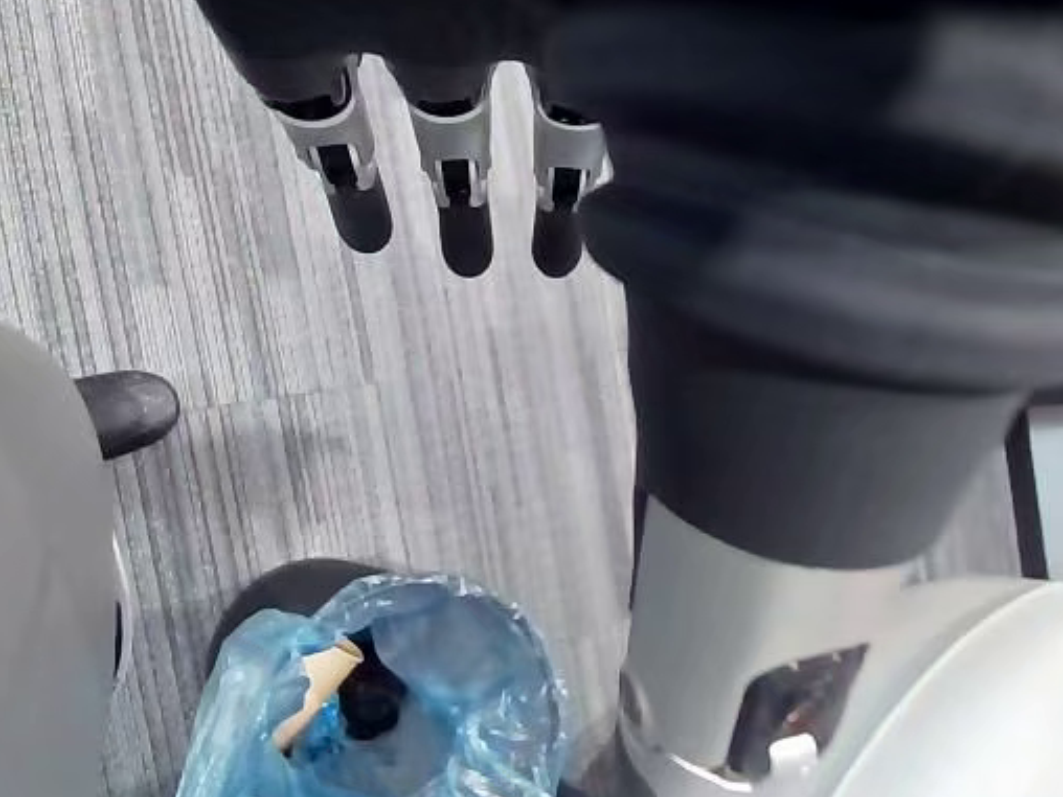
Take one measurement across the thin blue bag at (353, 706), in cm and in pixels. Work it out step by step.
Real span ≈ 24.0 cm
Edges: (199, 706), (563, 706)
Apparent span = 563 − 199 = 364 px
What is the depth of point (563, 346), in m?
0.769
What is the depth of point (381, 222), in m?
0.173
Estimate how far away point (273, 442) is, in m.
0.588
